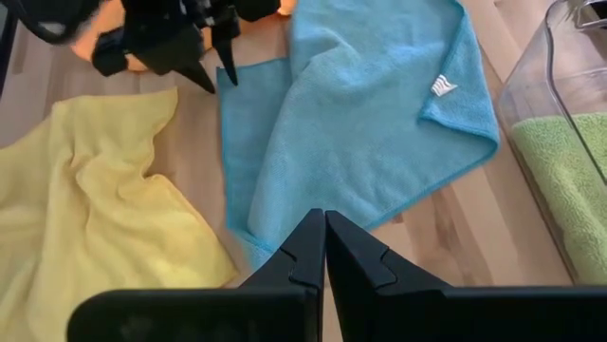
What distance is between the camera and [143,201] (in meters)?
0.31

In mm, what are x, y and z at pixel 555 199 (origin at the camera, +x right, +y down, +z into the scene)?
(215, 24, 258)

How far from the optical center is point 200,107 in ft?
1.16

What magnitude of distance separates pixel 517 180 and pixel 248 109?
28.2cm

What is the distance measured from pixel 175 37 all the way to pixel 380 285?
236 millimetres

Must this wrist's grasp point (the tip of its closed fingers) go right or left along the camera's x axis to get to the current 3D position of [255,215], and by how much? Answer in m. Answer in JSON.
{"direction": "left", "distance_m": 0.056}

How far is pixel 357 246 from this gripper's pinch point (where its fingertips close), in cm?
3.2

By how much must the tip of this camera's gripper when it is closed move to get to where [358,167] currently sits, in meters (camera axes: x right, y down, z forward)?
(0.046, -0.021, 0.200)

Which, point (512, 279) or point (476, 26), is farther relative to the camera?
point (476, 26)

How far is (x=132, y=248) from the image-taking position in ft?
0.97

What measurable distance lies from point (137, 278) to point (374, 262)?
29.0 cm

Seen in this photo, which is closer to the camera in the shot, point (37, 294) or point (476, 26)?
point (37, 294)

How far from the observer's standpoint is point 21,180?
334mm

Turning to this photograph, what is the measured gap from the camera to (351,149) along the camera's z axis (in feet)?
1.04

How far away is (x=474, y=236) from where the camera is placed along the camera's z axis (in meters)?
0.28

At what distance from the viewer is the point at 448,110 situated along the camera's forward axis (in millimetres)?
320

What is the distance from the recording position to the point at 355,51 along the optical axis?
359 millimetres

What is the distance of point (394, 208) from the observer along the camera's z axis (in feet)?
0.95

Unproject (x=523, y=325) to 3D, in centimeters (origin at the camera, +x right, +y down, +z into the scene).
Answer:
(2.6, 1.8, 3.6)

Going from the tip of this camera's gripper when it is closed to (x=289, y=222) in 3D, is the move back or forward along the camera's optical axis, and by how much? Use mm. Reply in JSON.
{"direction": "forward", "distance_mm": 189}

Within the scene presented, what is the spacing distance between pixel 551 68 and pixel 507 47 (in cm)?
4.9

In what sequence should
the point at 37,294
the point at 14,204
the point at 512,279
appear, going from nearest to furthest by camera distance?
the point at 512,279 < the point at 37,294 < the point at 14,204

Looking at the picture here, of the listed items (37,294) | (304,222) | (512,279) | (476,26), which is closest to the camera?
(304,222)

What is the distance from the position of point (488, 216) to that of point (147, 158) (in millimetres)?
339

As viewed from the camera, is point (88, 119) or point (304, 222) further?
point (88, 119)

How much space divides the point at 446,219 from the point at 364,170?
0.287 feet

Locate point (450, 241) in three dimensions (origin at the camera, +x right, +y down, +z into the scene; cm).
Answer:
(13.4, 6.5, 27.6)
